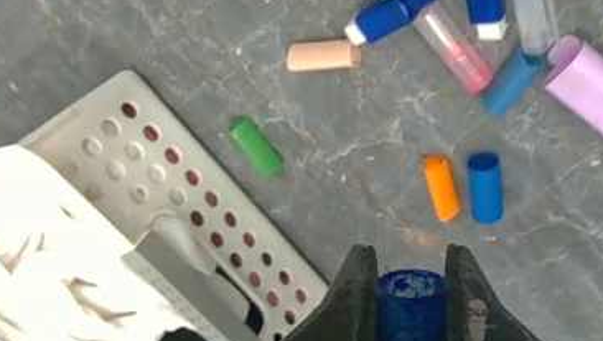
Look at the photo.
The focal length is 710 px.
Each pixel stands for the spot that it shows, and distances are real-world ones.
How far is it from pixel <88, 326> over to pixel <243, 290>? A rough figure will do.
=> 0.07 metres
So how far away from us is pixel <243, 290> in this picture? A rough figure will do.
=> 0.36 metres
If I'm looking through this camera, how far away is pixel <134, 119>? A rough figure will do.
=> 0.36 metres
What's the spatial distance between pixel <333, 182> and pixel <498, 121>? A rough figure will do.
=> 0.10 metres
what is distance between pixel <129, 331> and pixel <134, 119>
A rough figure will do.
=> 0.10 metres
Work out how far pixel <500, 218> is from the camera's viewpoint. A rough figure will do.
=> 0.32 metres
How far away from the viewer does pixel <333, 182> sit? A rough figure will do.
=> 0.36 metres
